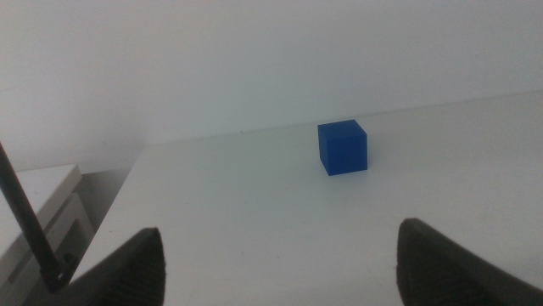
How far away from the fingertips is the blue cube, in cm? Roughly is fine. Leave out the unit. -> 37
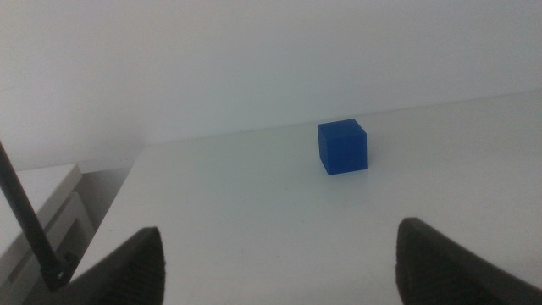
How far away from the fingertips is the blue cube, in cm? Roughly is fine. Leave out the unit. -> 37
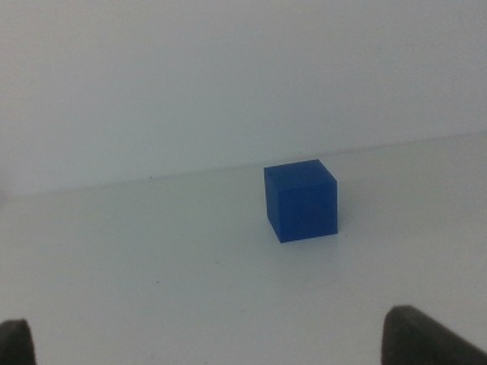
How far away from the fingertips is the blue cube, in cm? Roughly is fine. Leave out the unit. -> 37
